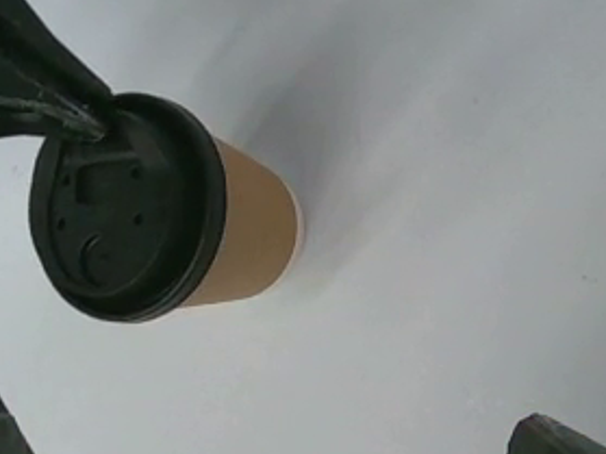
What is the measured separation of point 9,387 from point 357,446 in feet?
0.740

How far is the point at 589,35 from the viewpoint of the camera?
355 millimetres

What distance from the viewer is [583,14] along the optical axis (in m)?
0.357

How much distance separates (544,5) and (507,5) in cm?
1.6

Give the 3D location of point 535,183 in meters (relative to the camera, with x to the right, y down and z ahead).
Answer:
(0.095, -0.017, 0.357)

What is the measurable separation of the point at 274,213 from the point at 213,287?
0.161 ft

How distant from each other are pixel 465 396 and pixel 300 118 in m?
0.152

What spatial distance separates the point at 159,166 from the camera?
317 millimetres

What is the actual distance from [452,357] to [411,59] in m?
0.133

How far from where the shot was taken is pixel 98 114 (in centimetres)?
31.6

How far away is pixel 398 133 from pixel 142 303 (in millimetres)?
142

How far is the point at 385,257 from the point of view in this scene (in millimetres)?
384

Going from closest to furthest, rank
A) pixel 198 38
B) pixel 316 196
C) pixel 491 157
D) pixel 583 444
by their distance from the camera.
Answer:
pixel 583 444 < pixel 491 157 < pixel 316 196 < pixel 198 38

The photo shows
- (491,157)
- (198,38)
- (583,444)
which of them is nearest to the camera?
(583,444)

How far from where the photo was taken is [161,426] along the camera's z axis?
43.1 centimetres

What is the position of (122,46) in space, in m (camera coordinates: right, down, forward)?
(-0.098, -0.096, 0.473)

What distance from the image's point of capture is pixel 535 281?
0.351m

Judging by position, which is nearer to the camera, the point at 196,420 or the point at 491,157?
the point at 491,157

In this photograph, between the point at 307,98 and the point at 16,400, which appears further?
the point at 16,400

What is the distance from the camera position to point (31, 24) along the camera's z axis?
0.279 m

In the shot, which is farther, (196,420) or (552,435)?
(196,420)

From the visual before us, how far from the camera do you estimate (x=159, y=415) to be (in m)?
0.433

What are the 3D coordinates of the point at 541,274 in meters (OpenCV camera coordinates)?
(0.097, 0.020, 0.351)
